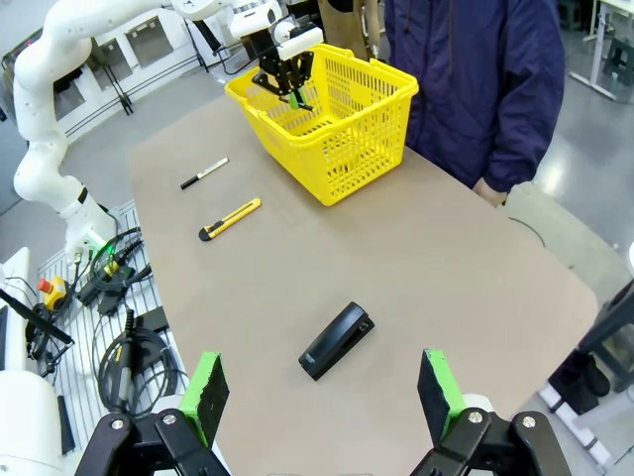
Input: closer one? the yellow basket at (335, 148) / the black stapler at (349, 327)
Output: The black stapler
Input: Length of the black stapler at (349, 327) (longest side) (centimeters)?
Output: ~11.3 centimeters
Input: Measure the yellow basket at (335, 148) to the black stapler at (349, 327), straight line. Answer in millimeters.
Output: ~284 millimeters
